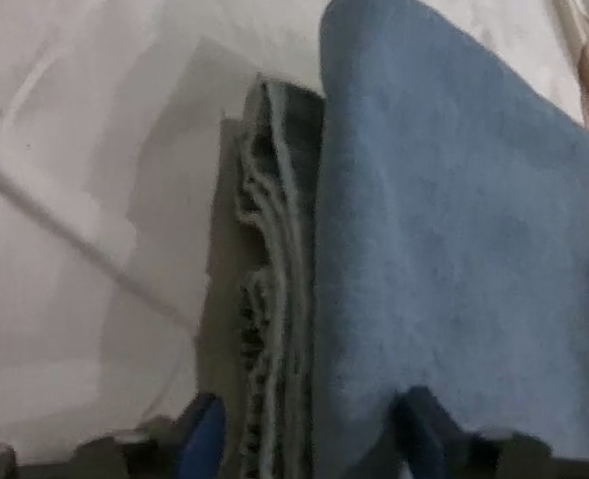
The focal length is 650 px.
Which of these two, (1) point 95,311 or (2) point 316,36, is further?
(2) point 316,36

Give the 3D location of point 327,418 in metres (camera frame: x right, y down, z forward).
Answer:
(0.007, 0.037, 0.130)

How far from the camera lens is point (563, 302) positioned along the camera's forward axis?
0.196m

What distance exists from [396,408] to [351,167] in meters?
0.057

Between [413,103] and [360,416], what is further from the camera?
[413,103]

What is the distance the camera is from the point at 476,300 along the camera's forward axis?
0.558 feet

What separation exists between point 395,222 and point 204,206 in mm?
63

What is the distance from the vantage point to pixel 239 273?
0.192m

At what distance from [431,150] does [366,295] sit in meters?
0.055

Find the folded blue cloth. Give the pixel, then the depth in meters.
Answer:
(454,232), 0.172 meters

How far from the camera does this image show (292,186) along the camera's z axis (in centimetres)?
16.3

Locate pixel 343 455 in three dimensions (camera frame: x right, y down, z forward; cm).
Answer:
(1.0, 4.4, 12.7)

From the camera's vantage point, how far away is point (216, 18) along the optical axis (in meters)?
0.216

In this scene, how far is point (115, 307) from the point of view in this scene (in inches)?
6.66

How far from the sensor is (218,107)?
206mm

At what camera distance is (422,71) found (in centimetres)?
17.8

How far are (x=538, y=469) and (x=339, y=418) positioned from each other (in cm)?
5.1

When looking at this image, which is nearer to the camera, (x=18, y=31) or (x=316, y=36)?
(x=18, y=31)
